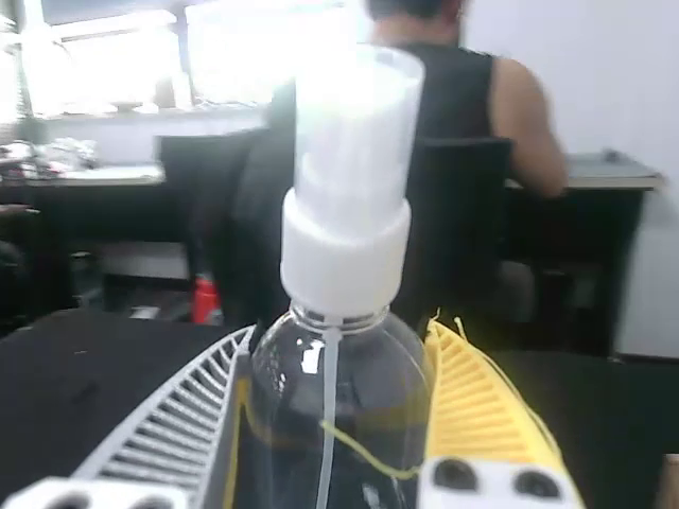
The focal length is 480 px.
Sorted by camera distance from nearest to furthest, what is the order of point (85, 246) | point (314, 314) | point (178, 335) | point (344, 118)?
1. point (344, 118)
2. point (314, 314)
3. point (178, 335)
4. point (85, 246)

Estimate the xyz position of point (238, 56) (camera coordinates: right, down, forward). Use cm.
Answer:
(-38.8, -83.6, 211.5)

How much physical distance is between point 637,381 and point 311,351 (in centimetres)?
37.9

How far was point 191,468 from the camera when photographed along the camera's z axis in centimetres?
8.3

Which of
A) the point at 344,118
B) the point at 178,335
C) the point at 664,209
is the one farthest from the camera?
the point at 664,209

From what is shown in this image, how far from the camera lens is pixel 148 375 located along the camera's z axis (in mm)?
426

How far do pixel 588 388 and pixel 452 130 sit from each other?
1.251ft

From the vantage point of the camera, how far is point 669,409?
34.4 cm

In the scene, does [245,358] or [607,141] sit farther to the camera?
[607,141]

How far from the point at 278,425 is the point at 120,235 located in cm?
196.6

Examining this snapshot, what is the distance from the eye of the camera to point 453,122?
643 millimetres

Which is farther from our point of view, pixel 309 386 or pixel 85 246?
pixel 85 246

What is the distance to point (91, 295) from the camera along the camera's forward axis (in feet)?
6.304

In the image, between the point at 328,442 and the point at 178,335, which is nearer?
the point at 328,442

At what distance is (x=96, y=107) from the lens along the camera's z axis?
2342mm

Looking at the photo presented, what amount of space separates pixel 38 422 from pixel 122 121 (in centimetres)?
219.3

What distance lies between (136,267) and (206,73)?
91.8cm

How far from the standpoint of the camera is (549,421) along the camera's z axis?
335mm

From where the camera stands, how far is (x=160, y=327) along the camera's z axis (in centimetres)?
52.2

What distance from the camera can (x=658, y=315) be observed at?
5.050ft

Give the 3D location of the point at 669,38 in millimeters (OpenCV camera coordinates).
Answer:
(1025, -627, 1433)

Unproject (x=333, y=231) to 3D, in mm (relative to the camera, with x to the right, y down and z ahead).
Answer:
(1, -3, 91)
